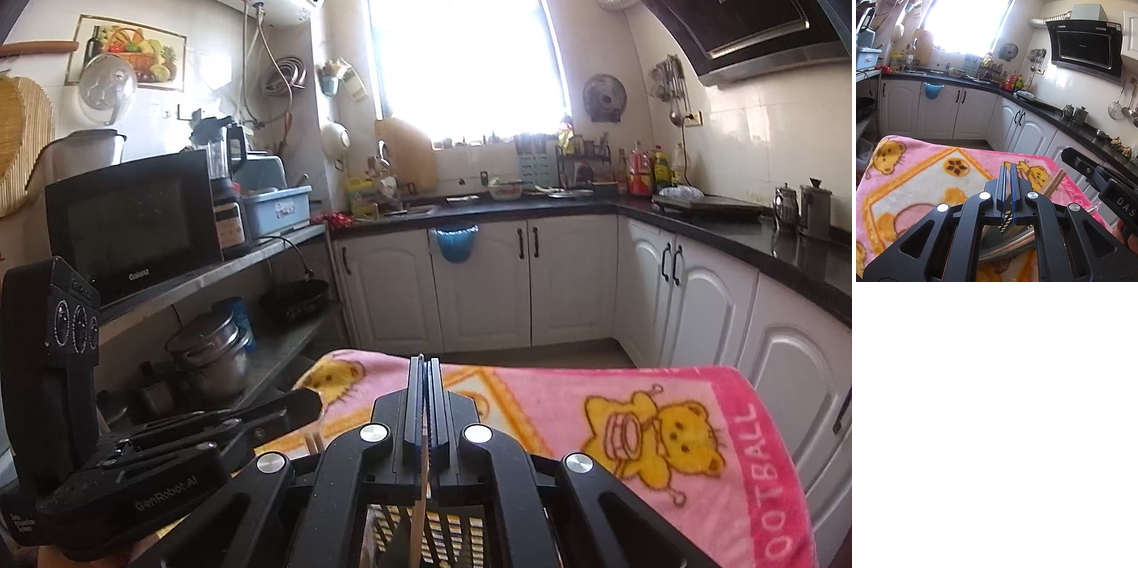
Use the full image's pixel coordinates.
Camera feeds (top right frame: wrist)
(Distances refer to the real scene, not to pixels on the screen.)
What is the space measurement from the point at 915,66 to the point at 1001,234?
5.818 feet

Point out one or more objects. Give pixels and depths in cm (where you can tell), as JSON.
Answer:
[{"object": "blanket", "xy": [919, 173], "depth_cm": 34.3}, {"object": "black counter", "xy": [1049, 108]}]

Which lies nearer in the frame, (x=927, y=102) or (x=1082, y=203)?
(x=1082, y=203)

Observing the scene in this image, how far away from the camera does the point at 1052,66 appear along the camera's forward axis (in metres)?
1.441

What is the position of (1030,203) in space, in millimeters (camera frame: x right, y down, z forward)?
(20, 38, 73)

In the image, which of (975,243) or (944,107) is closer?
(975,243)

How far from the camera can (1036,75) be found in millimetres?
1660

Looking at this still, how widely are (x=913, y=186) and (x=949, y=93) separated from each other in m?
1.060

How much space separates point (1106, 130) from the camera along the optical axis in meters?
0.932

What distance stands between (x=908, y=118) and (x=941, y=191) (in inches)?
43.25

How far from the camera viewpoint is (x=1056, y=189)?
46.1cm

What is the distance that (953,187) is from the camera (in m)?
0.349

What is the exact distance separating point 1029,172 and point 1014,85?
1474 millimetres

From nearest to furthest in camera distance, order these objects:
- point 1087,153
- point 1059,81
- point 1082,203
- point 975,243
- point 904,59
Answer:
point 975,243 → point 1082,203 → point 1087,153 → point 904,59 → point 1059,81

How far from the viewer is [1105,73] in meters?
0.814

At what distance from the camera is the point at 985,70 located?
163.6 centimetres

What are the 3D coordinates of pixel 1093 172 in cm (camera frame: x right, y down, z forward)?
(9.2, 3.1, 10.2)

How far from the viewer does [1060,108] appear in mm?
1385
